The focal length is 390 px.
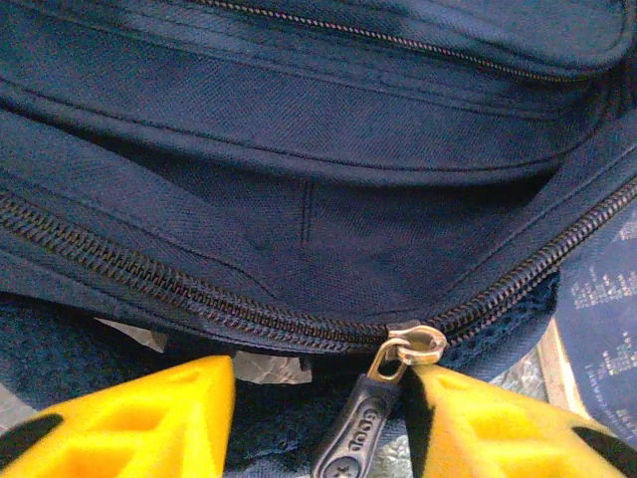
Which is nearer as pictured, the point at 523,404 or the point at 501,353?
the point at 523,404

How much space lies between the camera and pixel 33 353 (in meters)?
0.083

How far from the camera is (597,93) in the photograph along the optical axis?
0.456 feet

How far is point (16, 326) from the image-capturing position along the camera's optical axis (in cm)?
8.4

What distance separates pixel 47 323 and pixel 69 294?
0.015 metres

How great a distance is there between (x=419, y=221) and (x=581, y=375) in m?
0.128

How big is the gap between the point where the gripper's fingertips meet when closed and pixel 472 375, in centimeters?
3.7

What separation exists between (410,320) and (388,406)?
0.019 metres

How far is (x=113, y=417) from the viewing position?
6.9 cm

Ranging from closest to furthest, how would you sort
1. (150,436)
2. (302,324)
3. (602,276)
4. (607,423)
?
(150,436) → (302,324) → (607,423) → (602,276)

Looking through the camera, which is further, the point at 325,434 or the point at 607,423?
the point at 607,423

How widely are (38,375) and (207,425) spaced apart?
4.2 cm

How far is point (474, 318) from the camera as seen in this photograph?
8.7cm

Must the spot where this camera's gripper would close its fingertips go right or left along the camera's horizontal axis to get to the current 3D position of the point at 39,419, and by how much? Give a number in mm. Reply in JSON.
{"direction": "left", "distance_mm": 48}

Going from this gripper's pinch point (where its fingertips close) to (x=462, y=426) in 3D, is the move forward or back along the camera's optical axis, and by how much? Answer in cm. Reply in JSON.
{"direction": "back", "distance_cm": 3.0}

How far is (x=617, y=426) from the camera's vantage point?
172 millimetres

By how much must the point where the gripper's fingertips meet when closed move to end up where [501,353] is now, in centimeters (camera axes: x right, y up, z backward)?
(4.5, 0.7, -0.3)

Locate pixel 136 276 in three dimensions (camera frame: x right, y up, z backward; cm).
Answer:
(-3.5, -0.7, -7.8)

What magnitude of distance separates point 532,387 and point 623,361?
4.6 centimetres

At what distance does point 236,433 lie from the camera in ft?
0.277

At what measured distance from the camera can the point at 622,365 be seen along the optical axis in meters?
0.187

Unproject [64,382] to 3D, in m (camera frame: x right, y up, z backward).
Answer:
(-0.054, -0.031, -0.084)

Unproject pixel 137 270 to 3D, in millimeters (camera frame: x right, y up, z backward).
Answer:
(-35, -6, -78)

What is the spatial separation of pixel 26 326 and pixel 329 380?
0.070m

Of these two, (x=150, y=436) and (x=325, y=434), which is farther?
(x=325, y=434)

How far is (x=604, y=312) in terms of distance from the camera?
0.192m

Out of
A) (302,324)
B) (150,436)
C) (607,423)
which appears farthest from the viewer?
(607,423)
